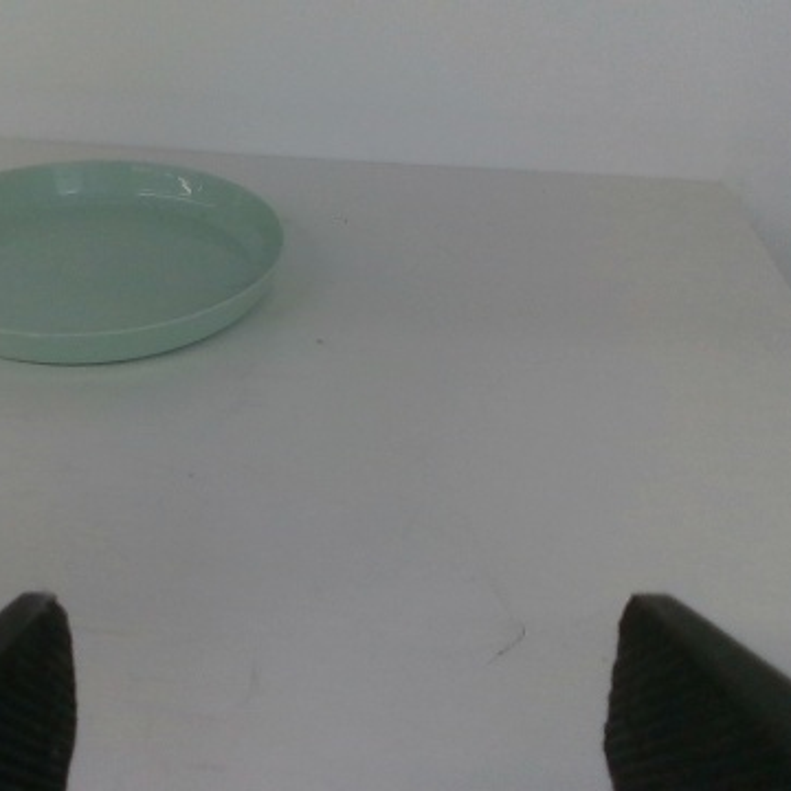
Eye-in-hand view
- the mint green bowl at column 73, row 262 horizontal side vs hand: left
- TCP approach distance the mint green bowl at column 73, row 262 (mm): 376
